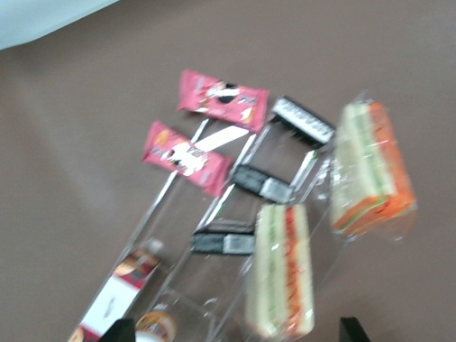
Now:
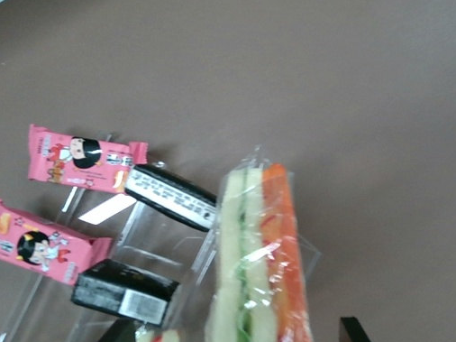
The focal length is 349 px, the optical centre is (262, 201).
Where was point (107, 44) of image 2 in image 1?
[234, 19]
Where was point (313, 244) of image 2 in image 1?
hidden
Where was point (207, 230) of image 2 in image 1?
[322, 145]
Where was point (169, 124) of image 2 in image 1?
[274, 82]
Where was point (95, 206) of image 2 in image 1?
[213, 138]
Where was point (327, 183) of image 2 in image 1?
hidden
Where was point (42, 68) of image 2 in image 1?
[184, 32]
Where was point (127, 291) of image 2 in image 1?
[268, 179]
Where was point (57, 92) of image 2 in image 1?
[193, 50]
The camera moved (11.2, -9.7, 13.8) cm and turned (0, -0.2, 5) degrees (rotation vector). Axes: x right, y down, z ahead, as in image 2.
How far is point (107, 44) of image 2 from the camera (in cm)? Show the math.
Same point in image 1: (234, 19)
Lens distortion: small
Without the rotation = (234, 19) rotated by (0, 0.2, -5) degrees = (219, 22)
Disparity in x = 219 - 107 = 112 px
Pixels from centre = 219 - 262 = -43 px
Depth = (focal length * move right - pixels from centre * move ahead) / disparity = (349 * 11.2 - (-43) * 13.8) / 112 = (3908.8 - (-593.4)) / 112 = 4502.2 / 112 = 40.2 cm
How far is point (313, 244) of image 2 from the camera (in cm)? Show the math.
Same point in image 1: hidden, so can't triangulate
Depth by eye ~ 41.7 cm
